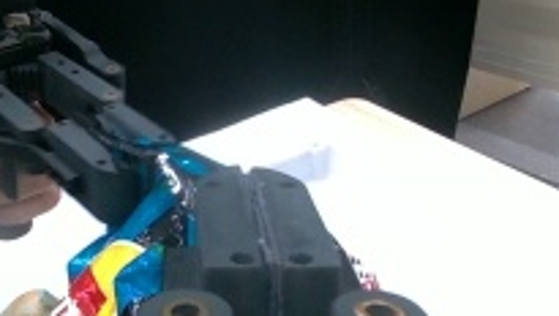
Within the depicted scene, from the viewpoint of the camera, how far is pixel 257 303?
8.2cm

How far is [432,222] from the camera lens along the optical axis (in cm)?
51.4

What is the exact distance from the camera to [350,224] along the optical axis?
51.9 cm

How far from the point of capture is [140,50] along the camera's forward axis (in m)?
1.185

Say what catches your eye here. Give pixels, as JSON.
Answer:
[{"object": "chip bag", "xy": [91, 303]}]

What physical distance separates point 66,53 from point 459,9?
1275 millimetres

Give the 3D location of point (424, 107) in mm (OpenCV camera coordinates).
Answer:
(348, -123, 1534)

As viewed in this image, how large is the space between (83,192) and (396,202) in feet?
1.254

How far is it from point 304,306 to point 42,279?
461 mm

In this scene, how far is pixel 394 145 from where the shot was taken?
2.154 ft

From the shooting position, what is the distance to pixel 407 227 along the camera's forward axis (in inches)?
20.09

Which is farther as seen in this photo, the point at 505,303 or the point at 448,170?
the point at 448,170

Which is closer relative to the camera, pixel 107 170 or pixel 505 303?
pixel 107 170

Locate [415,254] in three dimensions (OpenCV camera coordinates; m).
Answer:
(0.104, 0.076, 0.481)

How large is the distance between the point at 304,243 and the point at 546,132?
6.998ft

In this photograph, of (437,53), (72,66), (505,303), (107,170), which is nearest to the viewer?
(107,170)

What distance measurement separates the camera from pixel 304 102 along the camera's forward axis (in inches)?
29.19

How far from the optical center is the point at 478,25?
72.27 inches
